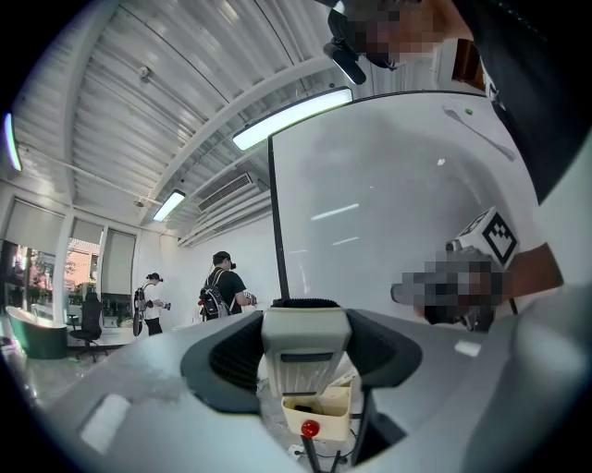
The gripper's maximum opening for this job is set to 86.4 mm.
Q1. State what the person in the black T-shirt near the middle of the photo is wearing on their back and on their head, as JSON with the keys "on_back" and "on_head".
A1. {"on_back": "backpack", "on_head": "black cap"}

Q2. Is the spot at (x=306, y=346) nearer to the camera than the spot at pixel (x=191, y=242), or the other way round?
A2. The spot at (x=306, y=346)

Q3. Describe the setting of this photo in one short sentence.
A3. It is a bright indoor room with white walls, a corrugated ceiling, strip lights and windows.

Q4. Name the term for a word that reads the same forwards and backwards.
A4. A palindrome

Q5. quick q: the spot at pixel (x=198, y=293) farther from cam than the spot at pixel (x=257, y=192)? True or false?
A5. True

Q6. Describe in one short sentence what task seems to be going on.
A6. People wearing headgear and backpacks seem to be trying out or recording with hand-held gripper devices.

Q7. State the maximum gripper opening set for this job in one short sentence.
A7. The maximum gripper opening is set to 86.4 mm.

